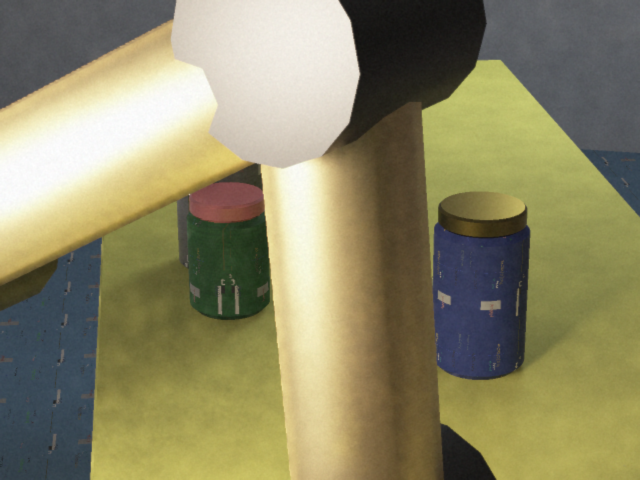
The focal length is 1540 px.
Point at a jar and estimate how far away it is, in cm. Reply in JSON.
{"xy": [480, 284], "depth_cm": 117.6}
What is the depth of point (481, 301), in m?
1.181
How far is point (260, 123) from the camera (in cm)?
69.4
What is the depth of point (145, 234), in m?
1.513
